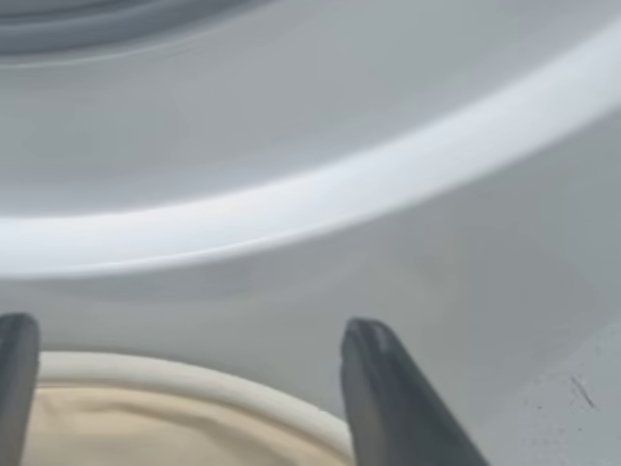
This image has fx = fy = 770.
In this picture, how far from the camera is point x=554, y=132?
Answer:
235 mm
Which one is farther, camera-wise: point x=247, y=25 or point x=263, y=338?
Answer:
Point x=263, y=338
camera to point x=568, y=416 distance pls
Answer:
637 mm
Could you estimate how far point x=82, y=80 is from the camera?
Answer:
221 mm
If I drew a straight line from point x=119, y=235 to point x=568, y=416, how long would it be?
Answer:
485 mm
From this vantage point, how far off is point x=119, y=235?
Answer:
263 mm
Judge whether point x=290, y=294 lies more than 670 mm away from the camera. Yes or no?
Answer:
No
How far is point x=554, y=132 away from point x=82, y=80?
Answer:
139 mm
